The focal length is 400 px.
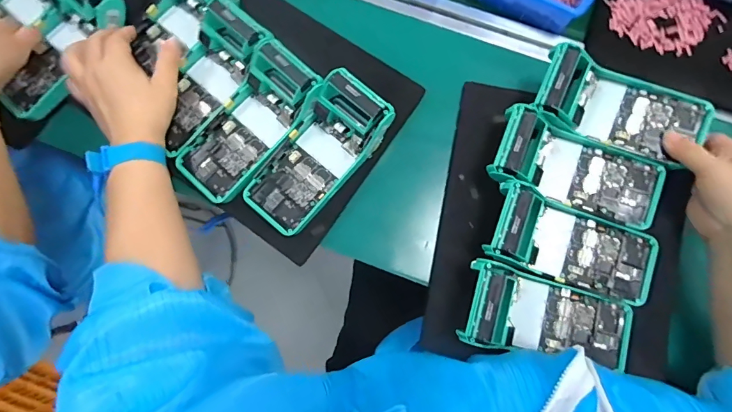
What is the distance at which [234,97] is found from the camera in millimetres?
445

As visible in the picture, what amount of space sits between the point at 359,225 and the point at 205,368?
9.13 inches

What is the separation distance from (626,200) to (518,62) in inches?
7.71

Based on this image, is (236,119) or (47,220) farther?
(47,220)

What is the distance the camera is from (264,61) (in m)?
0.412

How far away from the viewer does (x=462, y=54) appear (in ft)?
1.569

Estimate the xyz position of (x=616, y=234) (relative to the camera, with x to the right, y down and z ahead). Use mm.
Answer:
(258, 29, 406)

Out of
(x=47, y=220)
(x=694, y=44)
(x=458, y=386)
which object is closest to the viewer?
(x=458, y=386)

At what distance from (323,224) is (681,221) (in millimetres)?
367

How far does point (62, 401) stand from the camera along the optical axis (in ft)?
0.908

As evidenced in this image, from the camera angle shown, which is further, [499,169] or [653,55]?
[653,55]

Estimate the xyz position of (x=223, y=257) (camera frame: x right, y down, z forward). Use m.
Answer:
(-0.406, 0.147, 1.174)

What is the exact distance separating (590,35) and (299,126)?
1.221 ft

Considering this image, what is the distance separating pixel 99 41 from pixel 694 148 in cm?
61.1

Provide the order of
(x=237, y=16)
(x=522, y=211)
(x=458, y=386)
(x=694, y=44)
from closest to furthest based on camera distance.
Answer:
(x=458, y=386), (x=522, y=211), (x=237, y=16), (x=694, y=44)

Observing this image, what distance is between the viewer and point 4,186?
15.38 inches

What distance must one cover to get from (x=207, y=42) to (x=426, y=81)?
0.816 ft

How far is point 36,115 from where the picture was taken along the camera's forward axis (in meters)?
0.452

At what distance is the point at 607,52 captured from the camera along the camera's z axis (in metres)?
0.471

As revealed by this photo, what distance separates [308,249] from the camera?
1.435ft

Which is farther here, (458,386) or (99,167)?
(99,167)

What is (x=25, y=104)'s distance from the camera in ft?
1.504

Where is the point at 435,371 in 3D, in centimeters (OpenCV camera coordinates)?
(5.2, 12.2, 30.0)
